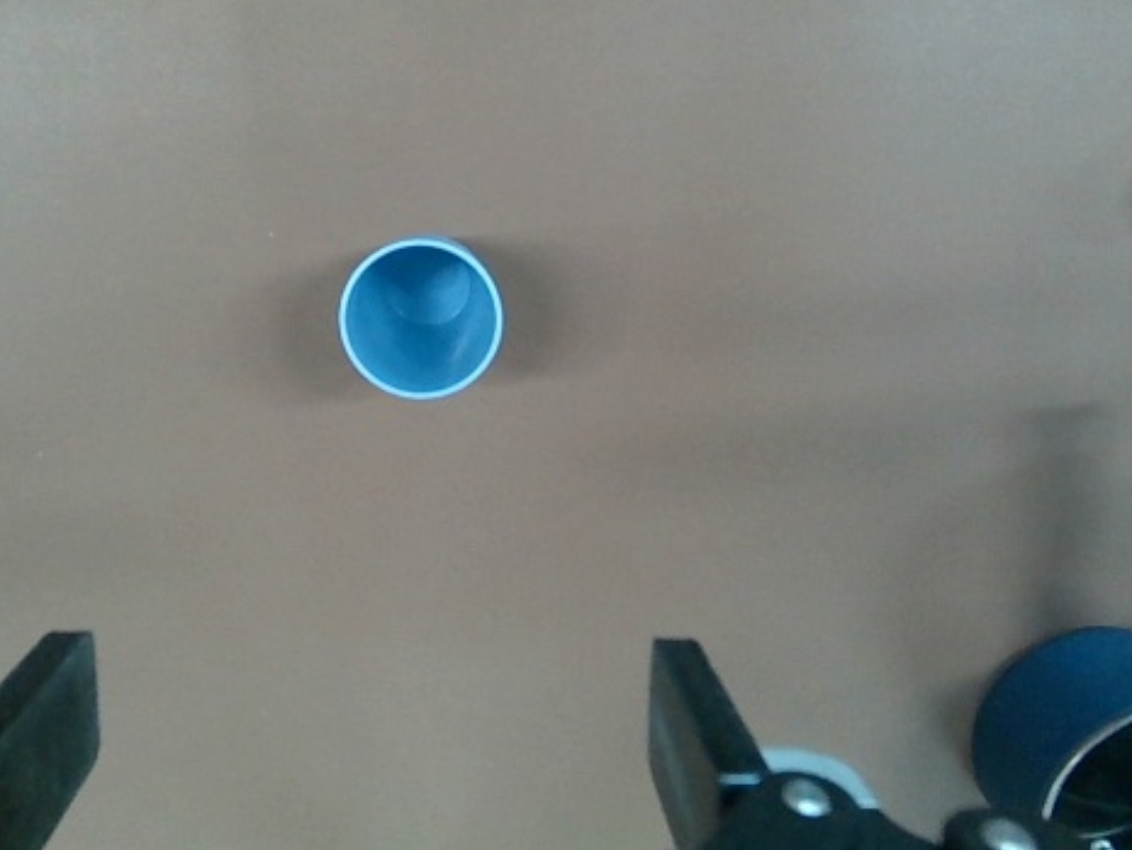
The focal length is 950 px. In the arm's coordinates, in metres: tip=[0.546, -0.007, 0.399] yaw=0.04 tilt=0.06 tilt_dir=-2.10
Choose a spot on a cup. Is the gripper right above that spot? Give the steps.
Cup: at (419, 303)
Where the gripper would land: (440, 308)
Offset right in the picture ~ -0.012 m
Offset up in the picture ~ 0.002 m
Picture right, in the arm's axes = (cos(yaw), sin(yaw)) = (cos(0.04), sin(0.04)) = (0.999, 0.040)
Picture up, in the arm's axes = (-sin(yaw), cos(yaw)) = (-0.040, 0.999)
Move = offset right * picture right + offset up * picture up = -0.012 * (0.999, 0.040) + 0.002 * (-0.040, 0.999) = (-0.012, 0.002) m
Goal = tip + move = (0.546, -0.007) + (-0.012, 0.002) = (0.534, -0.005) m
Length of the move = sqrt((-0.012)**2 + 0.002**2) = 0.012 m
Lined up (within 0.02 m)? 0.012 < 0.02, so yes
